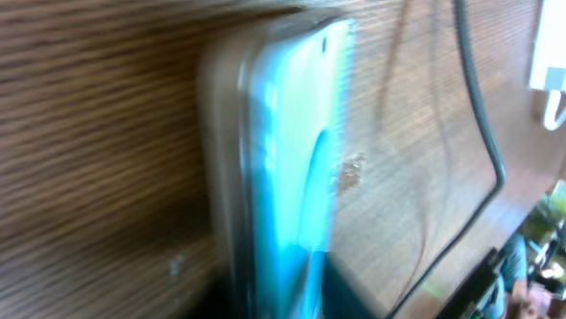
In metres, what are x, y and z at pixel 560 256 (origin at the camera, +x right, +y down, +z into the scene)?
(1.608, 0.558, 1.776)

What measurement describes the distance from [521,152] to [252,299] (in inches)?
15.65

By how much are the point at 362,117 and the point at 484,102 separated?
0.140 metres

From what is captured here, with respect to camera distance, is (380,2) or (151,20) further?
(380,2)

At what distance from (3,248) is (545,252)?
93.06 inches

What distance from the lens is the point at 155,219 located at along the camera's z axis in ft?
0.276

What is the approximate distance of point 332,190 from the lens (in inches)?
5.23

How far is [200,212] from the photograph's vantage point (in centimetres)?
9.3

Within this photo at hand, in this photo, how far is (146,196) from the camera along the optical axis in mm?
80

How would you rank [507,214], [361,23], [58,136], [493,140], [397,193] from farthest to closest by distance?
[507,214]
[493,140]
[397,193]
[361,23]
[58,136]

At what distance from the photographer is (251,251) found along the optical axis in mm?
74

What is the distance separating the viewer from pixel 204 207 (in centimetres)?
9.3

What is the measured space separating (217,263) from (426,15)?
12.8 cm

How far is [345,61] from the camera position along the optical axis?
0.108 m

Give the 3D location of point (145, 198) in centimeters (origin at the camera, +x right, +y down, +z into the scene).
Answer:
(-3.5, 1.0, 8.0)

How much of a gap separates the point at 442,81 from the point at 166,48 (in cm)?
14.3

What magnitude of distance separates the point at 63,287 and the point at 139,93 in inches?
2.06

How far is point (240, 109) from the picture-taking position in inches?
2.71

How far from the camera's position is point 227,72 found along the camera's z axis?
0.070 metres

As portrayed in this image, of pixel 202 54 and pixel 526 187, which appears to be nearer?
pixel 202 54

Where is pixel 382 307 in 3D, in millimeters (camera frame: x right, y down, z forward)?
(79, 118, 245)

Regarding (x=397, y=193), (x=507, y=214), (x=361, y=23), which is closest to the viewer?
(x=361, y=23)
